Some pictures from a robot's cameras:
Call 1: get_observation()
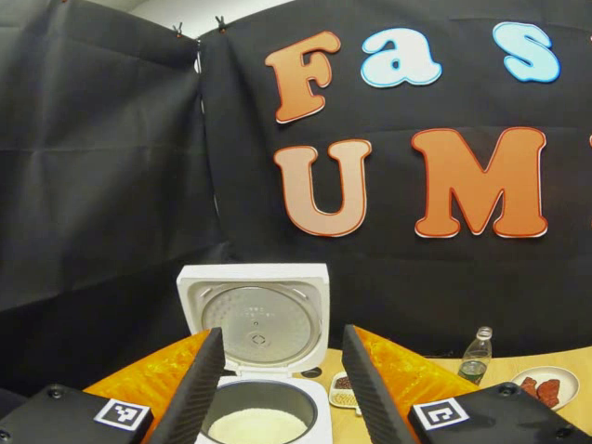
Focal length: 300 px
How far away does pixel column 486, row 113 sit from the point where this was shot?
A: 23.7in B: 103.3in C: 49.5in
A: 23.7in
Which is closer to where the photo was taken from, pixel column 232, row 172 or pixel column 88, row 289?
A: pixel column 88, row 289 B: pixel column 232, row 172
A: pixel column 88, row 289
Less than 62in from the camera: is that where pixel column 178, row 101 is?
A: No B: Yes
B: Yes
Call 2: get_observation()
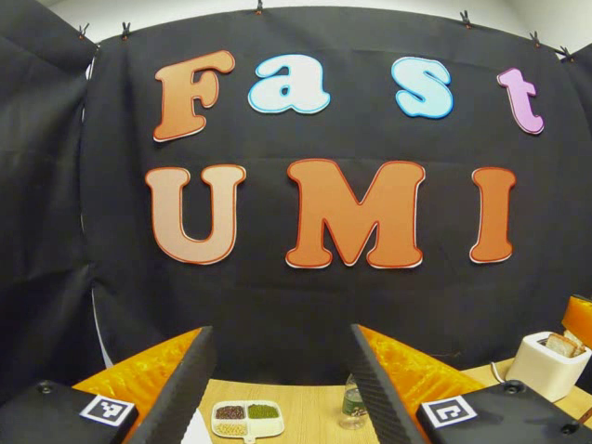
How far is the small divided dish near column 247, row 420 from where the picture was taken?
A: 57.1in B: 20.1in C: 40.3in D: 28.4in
B: 20.1in
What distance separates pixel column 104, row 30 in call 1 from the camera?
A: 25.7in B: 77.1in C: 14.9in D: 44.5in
A: 25.7in
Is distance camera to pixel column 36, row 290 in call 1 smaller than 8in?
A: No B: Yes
A: No
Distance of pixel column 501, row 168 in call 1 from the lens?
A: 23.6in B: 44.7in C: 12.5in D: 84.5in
A: 23.6in
